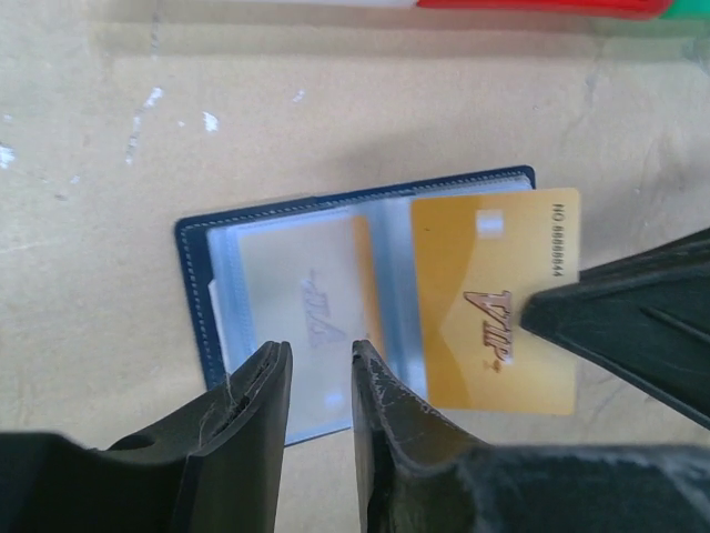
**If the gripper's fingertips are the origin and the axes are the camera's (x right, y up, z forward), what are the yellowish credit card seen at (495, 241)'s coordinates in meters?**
(0.059, 0.035, 0.014)

